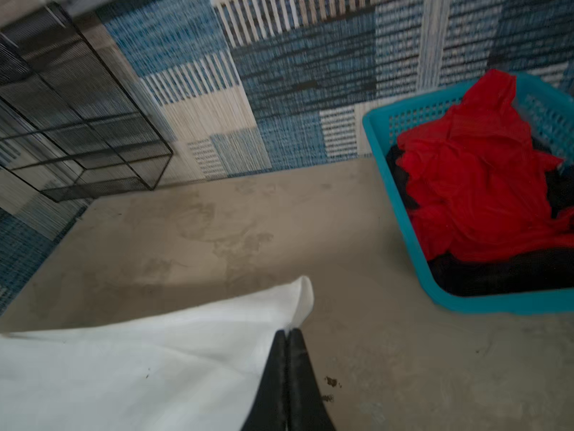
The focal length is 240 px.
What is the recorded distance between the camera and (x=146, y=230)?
587 millimetres

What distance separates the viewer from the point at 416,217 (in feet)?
1.11

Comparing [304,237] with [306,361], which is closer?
[306,361]

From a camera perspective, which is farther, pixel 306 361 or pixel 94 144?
pixel 94 144

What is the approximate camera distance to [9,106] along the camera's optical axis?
1.799ft

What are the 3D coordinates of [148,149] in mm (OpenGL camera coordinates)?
(-356, 159, -621)

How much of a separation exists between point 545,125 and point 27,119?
105.2 cm

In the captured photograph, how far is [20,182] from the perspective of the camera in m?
0.66

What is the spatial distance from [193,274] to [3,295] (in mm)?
563

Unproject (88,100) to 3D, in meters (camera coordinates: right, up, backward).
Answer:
(-0.453, 0.247, -0.549)

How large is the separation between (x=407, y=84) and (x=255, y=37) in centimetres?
28.2

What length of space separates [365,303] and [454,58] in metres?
0.40

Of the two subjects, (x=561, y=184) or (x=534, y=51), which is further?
(x=534, y=51)

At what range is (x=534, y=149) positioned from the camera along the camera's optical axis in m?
0.34

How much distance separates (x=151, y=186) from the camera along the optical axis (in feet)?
1.79

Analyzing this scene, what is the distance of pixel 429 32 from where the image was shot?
1.247 feet

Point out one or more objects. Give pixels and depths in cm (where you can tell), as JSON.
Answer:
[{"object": "blue-green basket", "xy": [384, 164], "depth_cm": 34.7}, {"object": "black t-shirt", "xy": [543, 268], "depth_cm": 24.6}, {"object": "red t-shirt", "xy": [476, 179], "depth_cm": 31.5}, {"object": "black wire shelf", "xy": [69, 123]}, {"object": "white t-shirt", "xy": [114, 369]}]

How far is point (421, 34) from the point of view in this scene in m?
0.38
